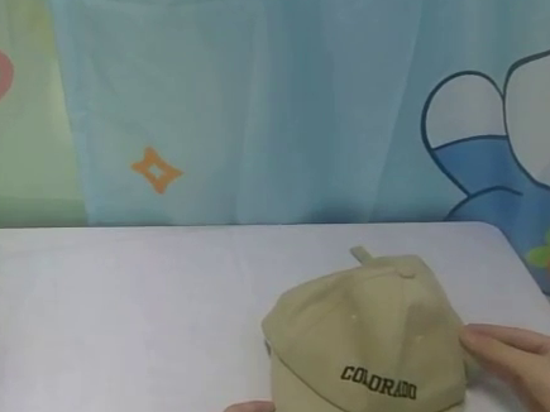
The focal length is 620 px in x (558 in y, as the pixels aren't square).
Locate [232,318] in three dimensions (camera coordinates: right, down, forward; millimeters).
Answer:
(-46, 134, 680)

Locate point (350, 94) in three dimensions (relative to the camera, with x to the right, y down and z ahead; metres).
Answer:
(0.079, -0.134, 0.698)

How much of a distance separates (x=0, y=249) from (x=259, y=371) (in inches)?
13.52

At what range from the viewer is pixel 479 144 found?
0.788 meters

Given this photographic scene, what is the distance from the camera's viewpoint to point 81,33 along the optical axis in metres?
0.586

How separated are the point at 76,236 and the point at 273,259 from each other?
24.1 cm

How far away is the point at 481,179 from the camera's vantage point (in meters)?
0.831

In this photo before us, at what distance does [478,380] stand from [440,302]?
0.104 meters

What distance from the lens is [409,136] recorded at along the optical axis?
0.766m

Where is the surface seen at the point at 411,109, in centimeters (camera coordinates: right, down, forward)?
(14.7, -12.0, 73.6)

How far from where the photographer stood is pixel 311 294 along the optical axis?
2.040 feet

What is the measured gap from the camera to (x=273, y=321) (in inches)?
24.71

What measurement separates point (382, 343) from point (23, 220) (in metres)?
0.451

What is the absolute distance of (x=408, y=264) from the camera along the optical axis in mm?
608

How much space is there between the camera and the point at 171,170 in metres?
0.714

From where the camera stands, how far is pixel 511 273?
775 mm

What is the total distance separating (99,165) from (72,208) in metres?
0.081
